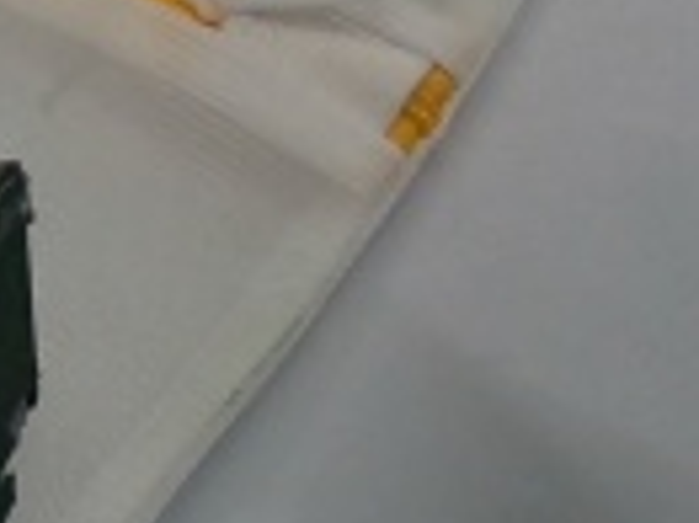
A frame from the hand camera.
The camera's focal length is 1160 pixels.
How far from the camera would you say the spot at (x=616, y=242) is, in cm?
Roughly 14.2 cm from the viewpoint.
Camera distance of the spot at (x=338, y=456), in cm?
I'd estimate 12.9 cm.
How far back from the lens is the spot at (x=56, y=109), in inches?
I'd say 5.7 in.
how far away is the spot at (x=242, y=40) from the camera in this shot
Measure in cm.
About 14.7 cm.
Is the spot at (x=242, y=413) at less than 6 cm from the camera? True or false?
false
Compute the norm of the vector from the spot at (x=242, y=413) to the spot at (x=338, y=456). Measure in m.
About 0.012 m apart.
